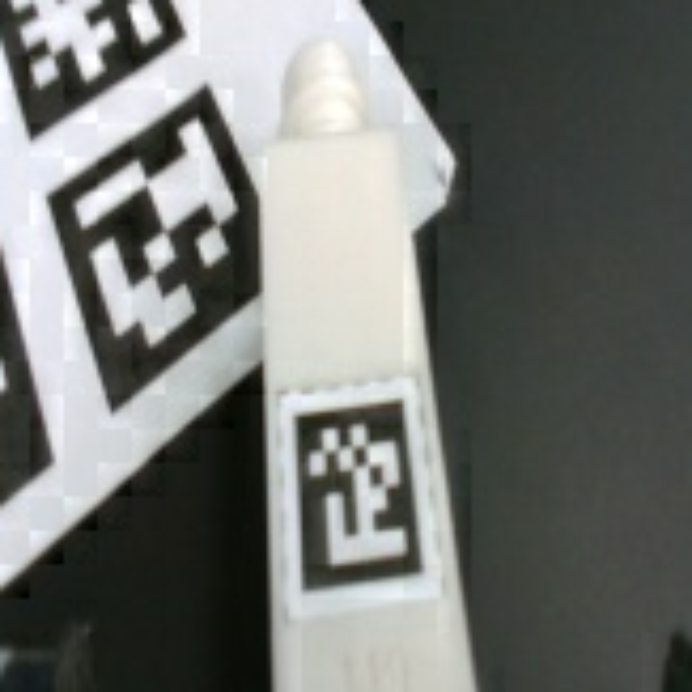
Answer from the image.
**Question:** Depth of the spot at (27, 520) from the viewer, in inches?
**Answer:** 5.7 in.

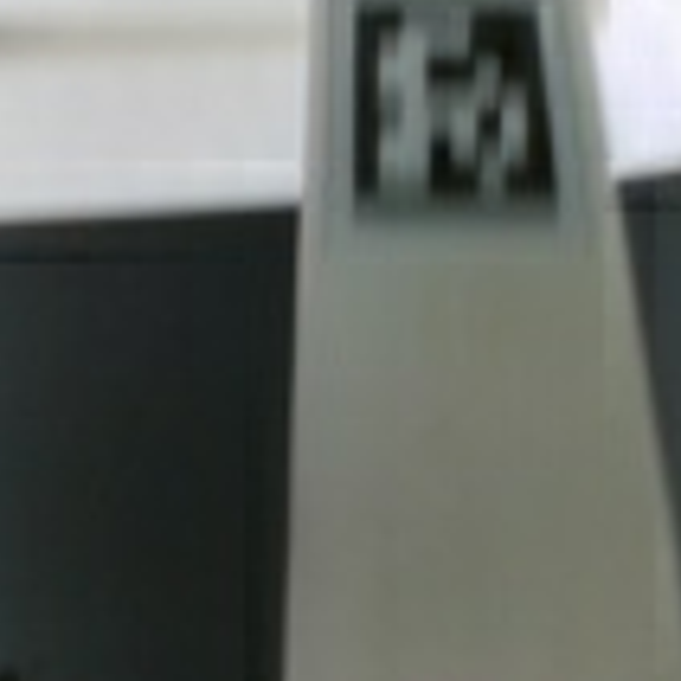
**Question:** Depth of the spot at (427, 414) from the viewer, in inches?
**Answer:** 3.5 in.

